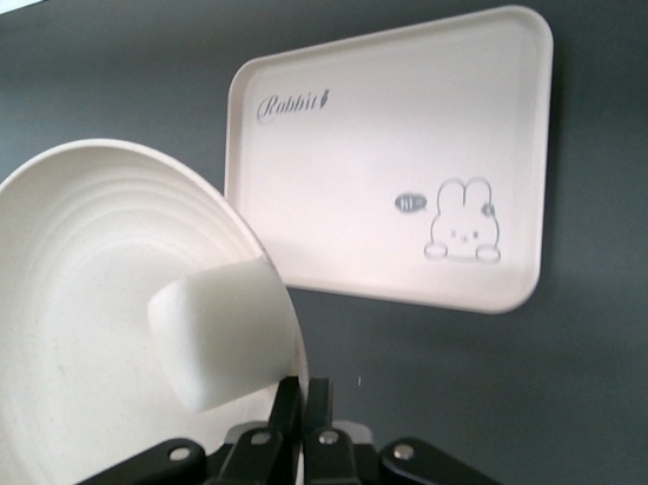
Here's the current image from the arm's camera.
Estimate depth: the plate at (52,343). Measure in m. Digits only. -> 0.210
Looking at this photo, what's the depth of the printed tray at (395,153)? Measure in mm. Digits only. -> 387
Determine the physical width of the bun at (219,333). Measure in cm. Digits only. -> 4.4
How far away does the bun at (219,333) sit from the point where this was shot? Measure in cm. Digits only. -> 13.8
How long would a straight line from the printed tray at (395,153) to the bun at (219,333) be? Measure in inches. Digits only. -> 11.3
